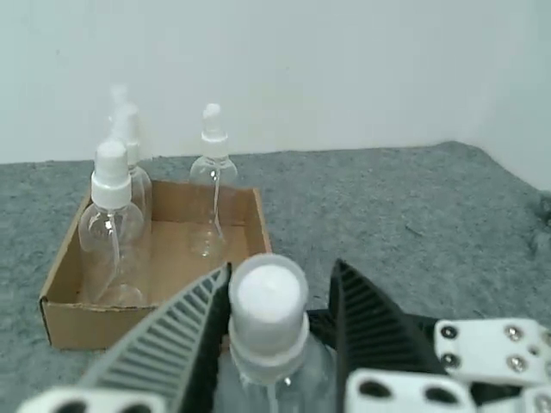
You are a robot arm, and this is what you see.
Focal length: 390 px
Query: Calculate the distance from the point at (194, 197) to the point at (126, 355).
[a] 308 centimetres
[b] 143 centimetres
[c] 31 centimetres
[d] 66 centimetres
Result: c
Query: Based on this photo, what's the distance between the point at (181, 83) and the point at (80, 139)?
[a] 30 centimetres
[b] 10 centimetres
[c] 15 centimetres
[d] 21 centimetres
Result: c
Query: How far is the point at (528, 292) to the point at (241, 256)?
[a] 34 centimetres
[b] 62 centimetres
[c] 113 centimetres
Result: a
Query: Find the depth of the point at (174, 155).
[a] 57 centimetres
[b] 40 centimetres
Result: a
Query: Distance of the point at (241, 256) from the lens?
[a] 40 centimetres
[b] 21 centimetres
Result: a
Query: Depth reading at the point at (194, 197)?
[a] 38 centimetres
[b] 18 centimetres
[c] 9 centimetres
[d] 81 centimetres
Result: a
Query: From where the camera sits, does the point at (181, 83) lie nearer than the point at (126, 355)?
[a] Yes
[b] No
Result: b
